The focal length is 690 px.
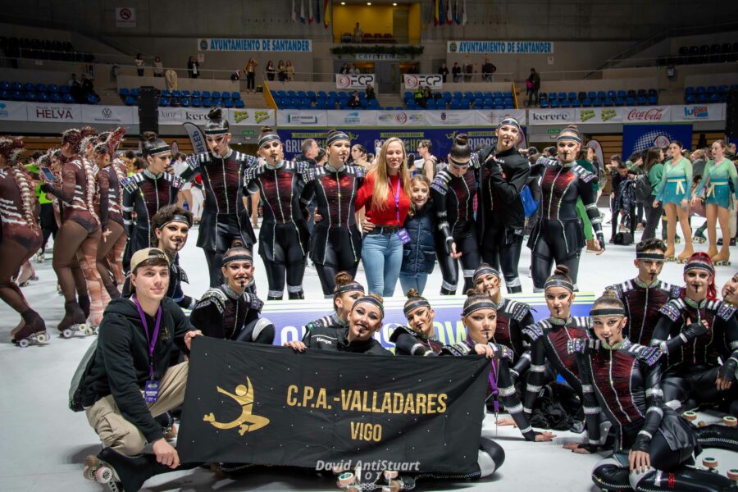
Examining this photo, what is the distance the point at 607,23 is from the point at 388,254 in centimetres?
3019

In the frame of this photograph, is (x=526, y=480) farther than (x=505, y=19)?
No

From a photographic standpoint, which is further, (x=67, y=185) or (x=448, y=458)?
(x=67, y=185)

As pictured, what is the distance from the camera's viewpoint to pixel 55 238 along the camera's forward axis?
733 centimetres

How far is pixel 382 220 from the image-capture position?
20.5ft

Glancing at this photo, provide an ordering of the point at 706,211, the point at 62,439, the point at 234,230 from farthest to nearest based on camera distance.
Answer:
the point at 706,211
the point at 234,230
the point at 62,439

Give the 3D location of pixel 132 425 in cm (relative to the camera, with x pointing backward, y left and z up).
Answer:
(-364, 124, -94)

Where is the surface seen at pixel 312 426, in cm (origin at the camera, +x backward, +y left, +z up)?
(-375, 31, -98)

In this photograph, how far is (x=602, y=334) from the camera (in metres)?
3.98

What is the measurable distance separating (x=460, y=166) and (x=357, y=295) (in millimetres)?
2111

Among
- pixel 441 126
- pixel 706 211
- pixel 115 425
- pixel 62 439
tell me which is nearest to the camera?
pixel 115 425

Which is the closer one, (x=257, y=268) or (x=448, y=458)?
(x=448, y=458)

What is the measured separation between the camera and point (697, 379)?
15.3ft

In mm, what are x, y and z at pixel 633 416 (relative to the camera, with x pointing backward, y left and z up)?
(-3912, -1494, -961)

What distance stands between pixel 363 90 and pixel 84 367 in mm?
25992

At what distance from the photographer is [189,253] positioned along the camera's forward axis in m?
12.6

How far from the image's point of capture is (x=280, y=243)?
6254 millimetres

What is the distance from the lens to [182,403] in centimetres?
399

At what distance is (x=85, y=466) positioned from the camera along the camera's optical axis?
370cm

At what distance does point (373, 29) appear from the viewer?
111ft

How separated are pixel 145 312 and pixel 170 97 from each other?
22.8 meters

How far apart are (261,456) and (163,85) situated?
25.0m

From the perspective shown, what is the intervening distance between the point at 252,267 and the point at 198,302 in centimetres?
44
